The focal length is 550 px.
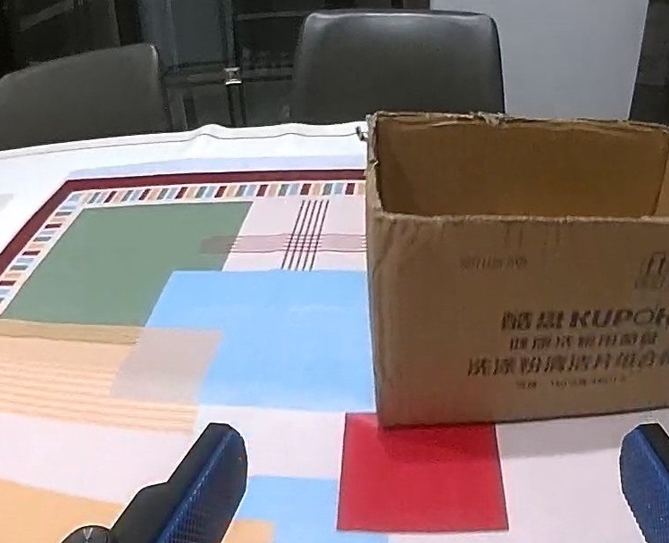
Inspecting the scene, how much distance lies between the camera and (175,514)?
0.084m

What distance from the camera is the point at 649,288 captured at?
252mm

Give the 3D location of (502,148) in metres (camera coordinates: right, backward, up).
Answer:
(0.115, -0.364, 0.087)

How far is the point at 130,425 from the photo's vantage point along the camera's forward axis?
1.145ft

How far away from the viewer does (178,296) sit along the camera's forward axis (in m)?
0.458

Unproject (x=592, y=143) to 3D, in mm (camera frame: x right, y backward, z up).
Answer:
(181, -354, 94)

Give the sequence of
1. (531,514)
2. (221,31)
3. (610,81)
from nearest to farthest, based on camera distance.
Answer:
1. (531,514)
2. (610,81)
3. (221,31)

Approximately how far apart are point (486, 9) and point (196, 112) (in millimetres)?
941

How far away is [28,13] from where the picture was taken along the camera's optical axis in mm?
1543

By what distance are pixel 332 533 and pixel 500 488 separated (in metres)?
0.100

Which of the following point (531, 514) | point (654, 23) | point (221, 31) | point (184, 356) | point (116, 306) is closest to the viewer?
point (531, 514)

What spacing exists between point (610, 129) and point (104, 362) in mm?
417

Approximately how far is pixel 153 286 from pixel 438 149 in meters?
0.274

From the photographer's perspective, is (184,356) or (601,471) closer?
(601,471)

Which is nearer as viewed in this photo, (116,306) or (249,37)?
(116,306)

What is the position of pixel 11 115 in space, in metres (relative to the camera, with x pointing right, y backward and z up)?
(-0.596, -0.843, 0.276)

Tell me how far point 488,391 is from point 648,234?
13.0 centimetres

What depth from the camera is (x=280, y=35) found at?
1500mm

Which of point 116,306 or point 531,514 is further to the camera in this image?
point 116,306

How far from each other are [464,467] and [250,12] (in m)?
1.483

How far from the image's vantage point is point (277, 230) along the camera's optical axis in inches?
20.93

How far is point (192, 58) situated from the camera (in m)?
1.568

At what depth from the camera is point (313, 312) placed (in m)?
0.430
